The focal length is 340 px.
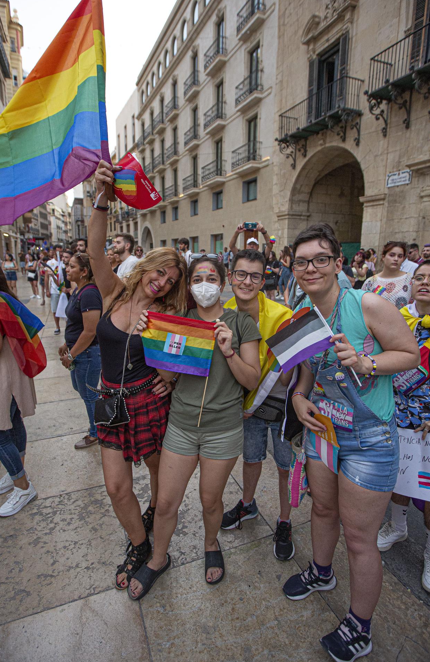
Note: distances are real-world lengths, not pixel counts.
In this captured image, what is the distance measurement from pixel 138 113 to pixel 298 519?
42.0 metres

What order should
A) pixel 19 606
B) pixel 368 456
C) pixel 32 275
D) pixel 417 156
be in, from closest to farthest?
1. pixel 368 456
2. pixel 19 606
3. pixel 417 156
4. pixel 32 275

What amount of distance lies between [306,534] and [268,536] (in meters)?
0.27

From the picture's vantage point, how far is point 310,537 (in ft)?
7.81

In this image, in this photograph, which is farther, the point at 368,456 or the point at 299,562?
the point at 299,562

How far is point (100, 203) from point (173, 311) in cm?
74

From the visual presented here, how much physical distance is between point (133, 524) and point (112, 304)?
1.35 m

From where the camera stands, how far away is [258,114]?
16.0 metres

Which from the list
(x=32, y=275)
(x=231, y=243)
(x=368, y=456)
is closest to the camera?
(x=368, y=456)

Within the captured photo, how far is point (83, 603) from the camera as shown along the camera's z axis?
1.89m

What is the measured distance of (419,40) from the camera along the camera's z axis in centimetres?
883

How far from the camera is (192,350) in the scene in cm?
185

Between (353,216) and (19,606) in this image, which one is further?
(353,216)

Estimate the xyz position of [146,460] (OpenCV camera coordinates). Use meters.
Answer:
(-0.44, 0.82, 2.15)

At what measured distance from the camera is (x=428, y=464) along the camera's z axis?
1.95 meters

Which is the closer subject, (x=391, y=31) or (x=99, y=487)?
(x=99, y=487)

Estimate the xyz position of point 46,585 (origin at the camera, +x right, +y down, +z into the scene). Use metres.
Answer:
(-1.00, 1.51, 2.01)

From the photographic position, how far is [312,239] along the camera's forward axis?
1.64 metres

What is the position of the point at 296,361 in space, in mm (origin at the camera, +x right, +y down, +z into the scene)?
(392, 148, 1641)

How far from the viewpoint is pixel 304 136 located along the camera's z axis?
13093 mm

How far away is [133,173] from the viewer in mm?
1984

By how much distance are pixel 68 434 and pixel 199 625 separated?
103 inches

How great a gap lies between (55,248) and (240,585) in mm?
13943
